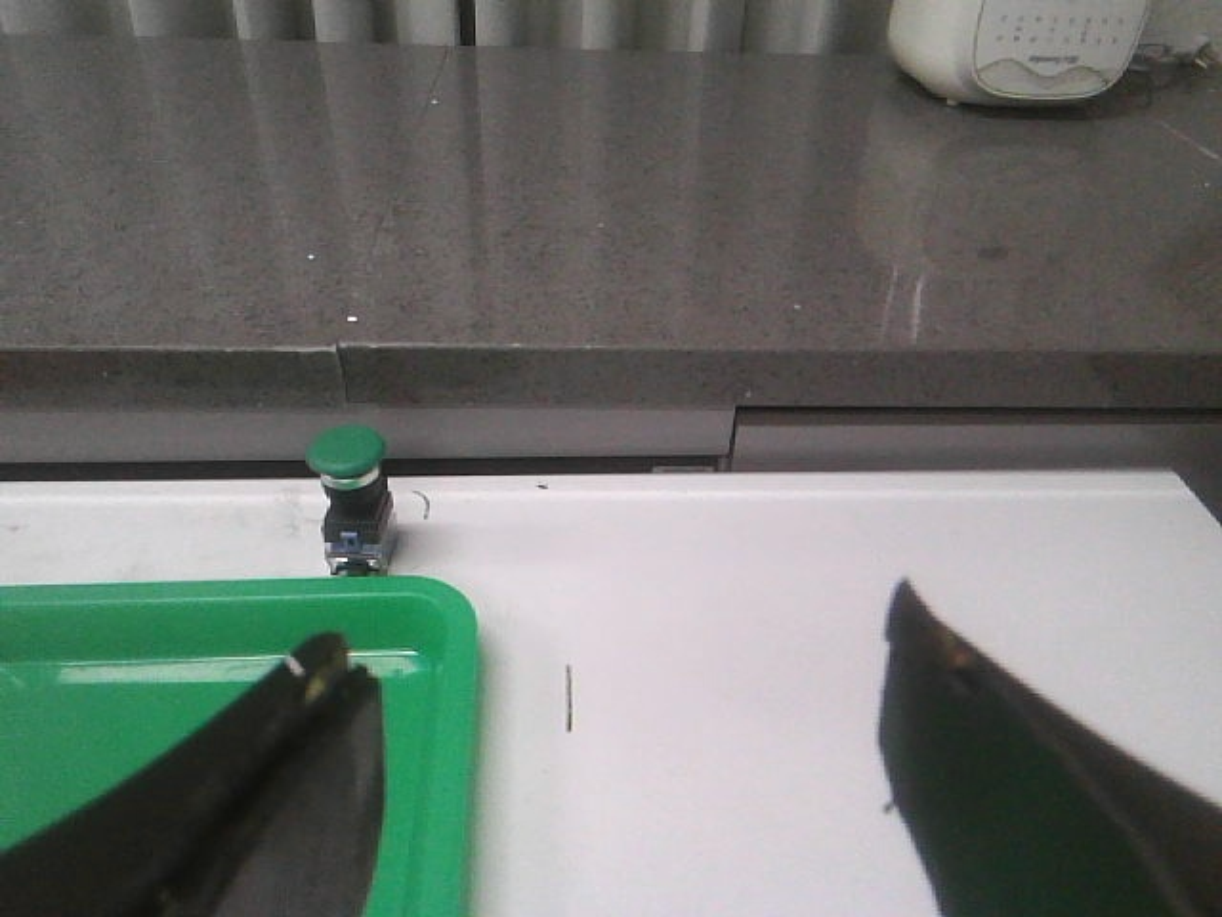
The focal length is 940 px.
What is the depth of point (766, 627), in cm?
48.1
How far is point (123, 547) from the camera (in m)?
0.517
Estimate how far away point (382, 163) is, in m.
0.740
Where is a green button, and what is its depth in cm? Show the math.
Pixel: (350, 449)
Endpoints: (308, 451), (384, 451)
Span in the image = 384 - 308 = 76 px
Actual span: about 3.7 cm
Distance = focal length * actual span / span in the image = 940 * 3.7 / 76 = 45.8 cm
